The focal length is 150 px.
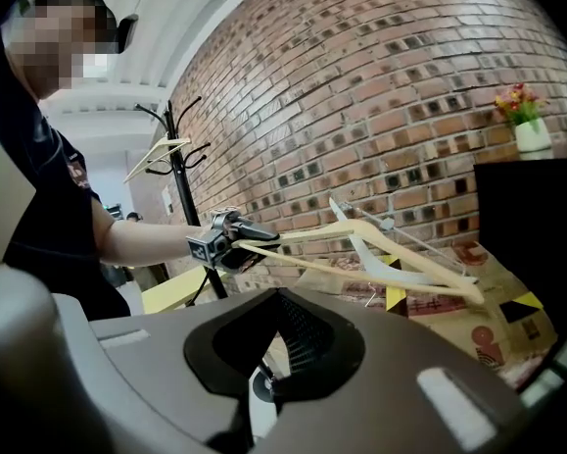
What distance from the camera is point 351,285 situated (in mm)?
391

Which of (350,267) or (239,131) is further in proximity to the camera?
(239,131)

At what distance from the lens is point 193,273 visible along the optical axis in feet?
3.887

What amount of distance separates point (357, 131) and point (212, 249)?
0.525 m

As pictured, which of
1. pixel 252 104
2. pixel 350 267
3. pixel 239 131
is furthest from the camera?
pixel 239 131

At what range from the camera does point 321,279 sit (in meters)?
0.465

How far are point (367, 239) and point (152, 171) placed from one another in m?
0.737

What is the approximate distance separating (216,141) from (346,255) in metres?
0.889

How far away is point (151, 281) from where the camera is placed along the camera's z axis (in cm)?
238.2

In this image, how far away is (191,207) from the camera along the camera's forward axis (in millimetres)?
550

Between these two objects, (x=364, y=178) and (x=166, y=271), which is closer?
(x=364, y=178)

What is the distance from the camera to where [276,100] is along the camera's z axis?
48.7cm

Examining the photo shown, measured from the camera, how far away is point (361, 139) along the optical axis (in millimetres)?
395

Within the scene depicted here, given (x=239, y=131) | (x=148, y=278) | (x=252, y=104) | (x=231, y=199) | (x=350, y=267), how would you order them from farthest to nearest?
(x=148, y=278) > (x=231, y=199) > (x=239, y=131) > (x=252, y=104) > (x=350, y=267)

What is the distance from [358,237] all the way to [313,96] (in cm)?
50.5

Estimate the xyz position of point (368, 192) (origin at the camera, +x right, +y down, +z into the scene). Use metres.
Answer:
(0.278, -0.109, 0.439)

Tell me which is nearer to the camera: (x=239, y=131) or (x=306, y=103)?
(x=306, y=103)

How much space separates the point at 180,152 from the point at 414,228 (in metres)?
0.938

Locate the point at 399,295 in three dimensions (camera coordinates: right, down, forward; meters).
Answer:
(0.271, 0.164, 0.284)

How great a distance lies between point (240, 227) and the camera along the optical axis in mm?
302

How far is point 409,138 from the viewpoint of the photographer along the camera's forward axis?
317 millimetres

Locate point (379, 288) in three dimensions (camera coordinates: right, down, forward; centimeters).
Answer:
(24.8, 16.2, 33.4)

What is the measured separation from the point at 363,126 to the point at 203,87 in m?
1.033
